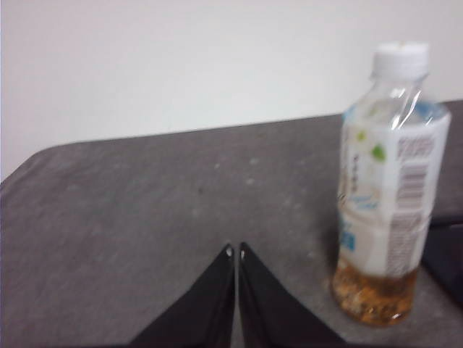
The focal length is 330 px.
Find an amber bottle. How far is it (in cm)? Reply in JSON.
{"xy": [387, 188], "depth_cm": 21.1}
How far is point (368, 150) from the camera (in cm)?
21.0
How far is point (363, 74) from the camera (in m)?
0.686
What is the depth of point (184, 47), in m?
0.635
